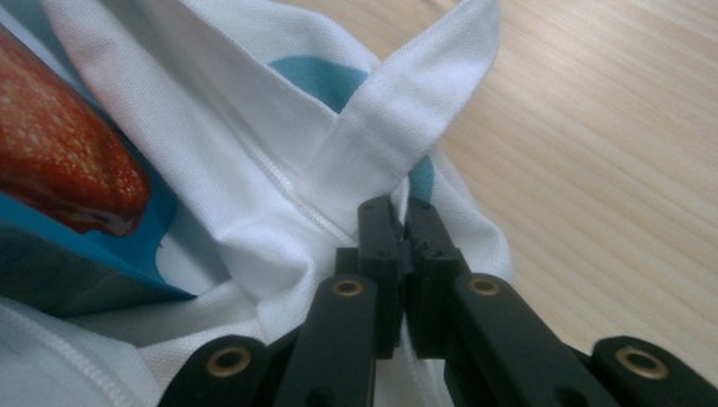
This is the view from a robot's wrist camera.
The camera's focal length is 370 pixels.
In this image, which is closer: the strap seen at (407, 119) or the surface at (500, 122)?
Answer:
the strap seen at (407, 119)
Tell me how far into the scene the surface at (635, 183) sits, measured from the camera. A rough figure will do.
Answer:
16 cm
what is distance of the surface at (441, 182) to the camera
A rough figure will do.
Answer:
13 cm
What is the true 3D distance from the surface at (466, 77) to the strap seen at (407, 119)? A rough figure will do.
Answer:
3 cm
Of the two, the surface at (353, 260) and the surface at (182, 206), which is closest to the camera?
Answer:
the surface at (353, 260)
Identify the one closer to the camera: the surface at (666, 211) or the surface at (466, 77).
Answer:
the surface at (466, 77)
